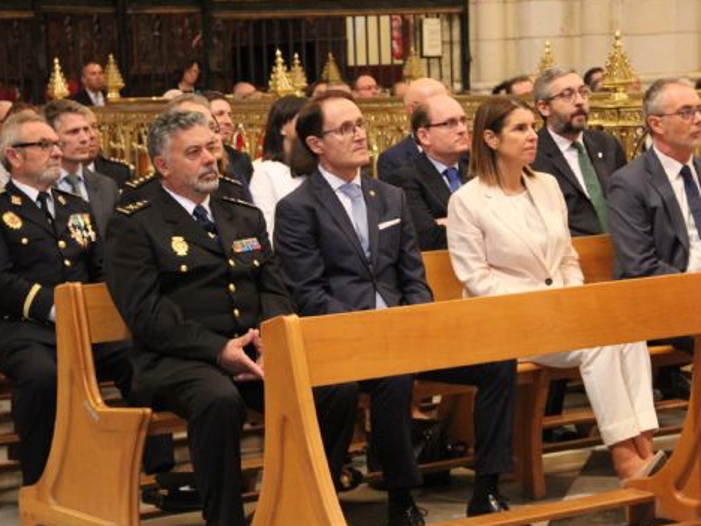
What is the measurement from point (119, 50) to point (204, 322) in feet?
26.9

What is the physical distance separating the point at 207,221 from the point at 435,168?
1.39 metres

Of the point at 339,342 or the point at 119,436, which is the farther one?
the point at 119,436

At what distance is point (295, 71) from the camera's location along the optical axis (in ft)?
38.3

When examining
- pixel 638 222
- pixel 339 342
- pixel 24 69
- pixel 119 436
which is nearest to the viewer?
pixel 339 342

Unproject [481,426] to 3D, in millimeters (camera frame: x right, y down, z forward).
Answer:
(406, 506, 5436)

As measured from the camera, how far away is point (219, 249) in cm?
554

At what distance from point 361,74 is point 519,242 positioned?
8.97m

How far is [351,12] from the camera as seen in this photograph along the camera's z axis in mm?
14080

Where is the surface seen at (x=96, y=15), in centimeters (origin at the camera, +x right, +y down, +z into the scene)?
(-191, -186, 1320)

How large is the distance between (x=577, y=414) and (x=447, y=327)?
2075 millimetres

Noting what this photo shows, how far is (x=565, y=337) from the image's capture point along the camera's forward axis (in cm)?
483

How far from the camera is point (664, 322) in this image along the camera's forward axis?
5.00 m

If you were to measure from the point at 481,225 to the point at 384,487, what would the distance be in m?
0.95

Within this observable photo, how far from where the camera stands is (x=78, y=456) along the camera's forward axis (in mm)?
5485

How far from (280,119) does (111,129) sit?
11.0 ft

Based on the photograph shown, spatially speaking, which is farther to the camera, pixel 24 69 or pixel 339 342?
pixel 24 69

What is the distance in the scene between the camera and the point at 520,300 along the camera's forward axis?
475cm

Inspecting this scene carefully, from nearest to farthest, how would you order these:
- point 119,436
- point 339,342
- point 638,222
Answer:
point 339,342, point 119,436, point 638,222

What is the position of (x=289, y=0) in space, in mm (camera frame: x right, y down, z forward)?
(-481, -2077, 13901)

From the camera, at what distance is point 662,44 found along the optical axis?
14380mm

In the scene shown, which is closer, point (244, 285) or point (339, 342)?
point (339, 342)

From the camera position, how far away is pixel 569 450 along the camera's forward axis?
6521 mm
